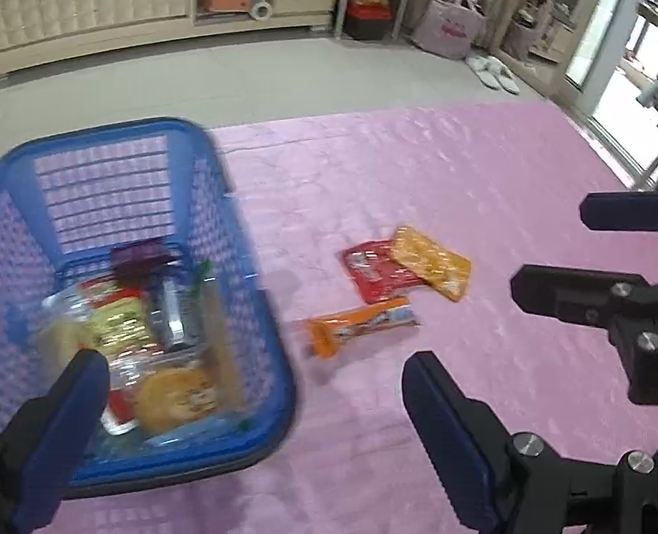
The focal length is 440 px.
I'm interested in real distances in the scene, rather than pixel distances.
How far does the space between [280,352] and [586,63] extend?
2.047 m

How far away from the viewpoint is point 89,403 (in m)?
0.091

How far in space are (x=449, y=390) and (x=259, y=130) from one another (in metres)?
0.465

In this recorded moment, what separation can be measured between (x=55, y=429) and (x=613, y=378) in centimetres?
49.7

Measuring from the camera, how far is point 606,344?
1.381 ft

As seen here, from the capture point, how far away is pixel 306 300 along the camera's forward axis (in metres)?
0.383

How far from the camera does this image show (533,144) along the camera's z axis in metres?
0.622

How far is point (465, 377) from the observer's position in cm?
36.8

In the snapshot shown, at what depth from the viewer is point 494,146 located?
1.935 feet

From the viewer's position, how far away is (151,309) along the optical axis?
0.314 m

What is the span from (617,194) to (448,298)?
253 mm

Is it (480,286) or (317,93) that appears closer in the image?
(480,286)

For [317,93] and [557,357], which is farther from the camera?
[317,93]

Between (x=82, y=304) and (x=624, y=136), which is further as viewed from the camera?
(x=624, y=136)

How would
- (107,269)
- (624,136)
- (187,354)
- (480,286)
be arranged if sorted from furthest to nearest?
(624,136)
(480,286)
(107,269)
(187,354)

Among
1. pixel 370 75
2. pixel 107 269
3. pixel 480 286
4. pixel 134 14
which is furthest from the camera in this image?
pixel 370 75

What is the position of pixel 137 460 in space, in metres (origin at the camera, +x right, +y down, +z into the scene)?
(-0.081, 0.088, 0.169)

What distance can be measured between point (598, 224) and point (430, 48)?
1780 millimetres

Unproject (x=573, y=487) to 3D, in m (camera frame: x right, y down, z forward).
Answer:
(0.050, 0.043, 0.068)

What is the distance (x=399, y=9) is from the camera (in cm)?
160.0

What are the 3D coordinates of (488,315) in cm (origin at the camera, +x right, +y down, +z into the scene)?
(15.9, 4.9, 41.3)

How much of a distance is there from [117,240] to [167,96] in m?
1.008

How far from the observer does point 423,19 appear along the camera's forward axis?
1.620 m
